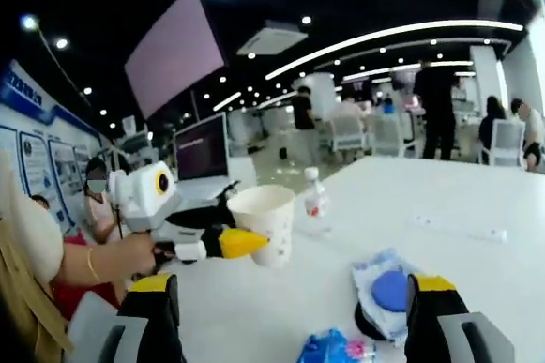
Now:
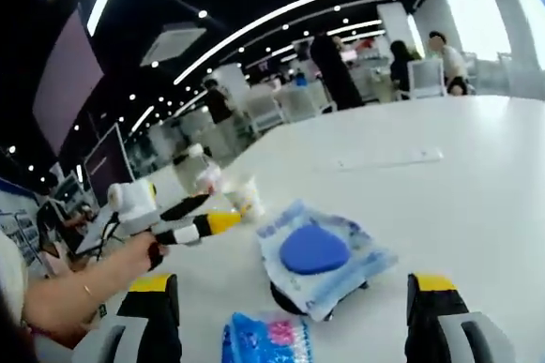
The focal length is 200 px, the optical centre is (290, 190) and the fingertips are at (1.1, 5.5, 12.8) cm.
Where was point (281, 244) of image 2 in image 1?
[373, 281]
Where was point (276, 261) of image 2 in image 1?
[368, 293]
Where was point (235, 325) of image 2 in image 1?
[332, 338]
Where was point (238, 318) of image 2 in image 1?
[334, 333]
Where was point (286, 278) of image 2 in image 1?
[376, 309]
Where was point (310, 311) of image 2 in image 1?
[394, 340]
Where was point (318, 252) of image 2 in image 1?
[402, 296]
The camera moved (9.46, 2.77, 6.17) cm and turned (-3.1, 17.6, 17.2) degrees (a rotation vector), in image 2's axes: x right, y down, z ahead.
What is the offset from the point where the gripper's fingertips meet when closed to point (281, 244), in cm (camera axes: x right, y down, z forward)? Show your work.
In image 1: (373, 281)
Lens distortion: too large to triangulate
Estimated depth: about 28.3 cm
Right of the camera: about -1.3 cm
Down from the camera: about 7.9 cm
From the fingertips = (right, down, depth) - fingertips = (-1.3, 7.9, 28.3) - (1.1, 5.5, 12.8) = (-2.4, 2.4, 15.5) cm
Would closing now pinch that exact spot? no
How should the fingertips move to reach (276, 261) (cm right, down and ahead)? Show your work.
In image 1: (368, 293)
Lens distortion: too large to triangulate
Estimated depth: about 24.9 cm
Right of the camera: about -1.9 cm
Down from the camera: about 9.3 cm
From the fingertips = (right, down, depth) - fingertips = (-1.9, 9.3, 24.9) - (1.1, 5.5, 12.8) = (-3.0, 3.8, 12.1) cm
Would closing now pinch that exact spot? no
